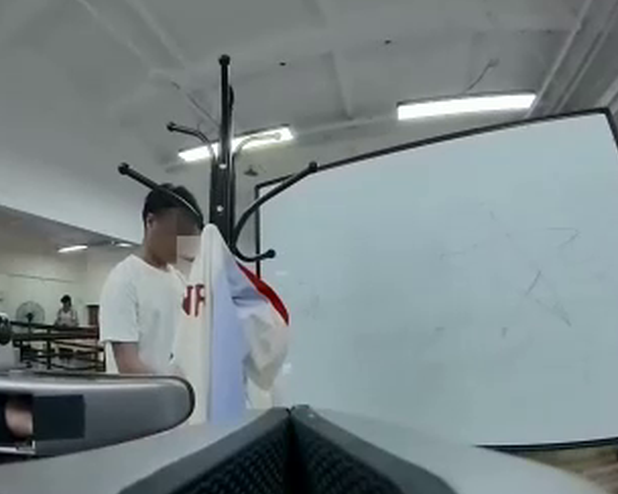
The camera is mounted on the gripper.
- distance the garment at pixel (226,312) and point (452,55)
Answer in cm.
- 339.3 centimetres
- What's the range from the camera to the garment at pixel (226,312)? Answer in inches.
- 16.7 inches
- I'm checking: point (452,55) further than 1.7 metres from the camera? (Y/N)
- Y
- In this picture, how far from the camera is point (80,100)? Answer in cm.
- 290.7 centimetres
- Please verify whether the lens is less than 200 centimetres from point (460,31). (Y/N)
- N
